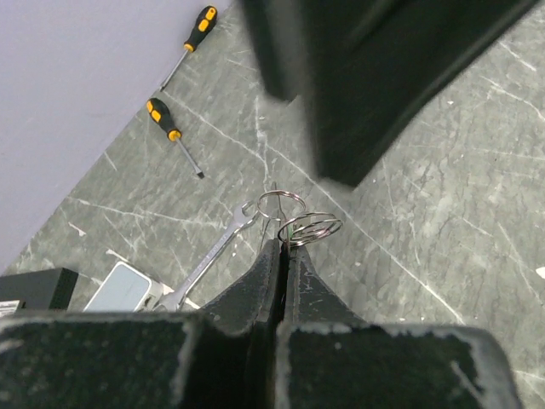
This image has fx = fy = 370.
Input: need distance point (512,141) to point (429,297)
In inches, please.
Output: 7.5in
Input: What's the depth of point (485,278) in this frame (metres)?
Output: 0.309m
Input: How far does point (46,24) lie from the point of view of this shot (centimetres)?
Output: 52.9cm
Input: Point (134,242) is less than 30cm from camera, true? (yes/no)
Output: no
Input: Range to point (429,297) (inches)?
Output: 12.6in
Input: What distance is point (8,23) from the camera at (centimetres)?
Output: 50.0cm
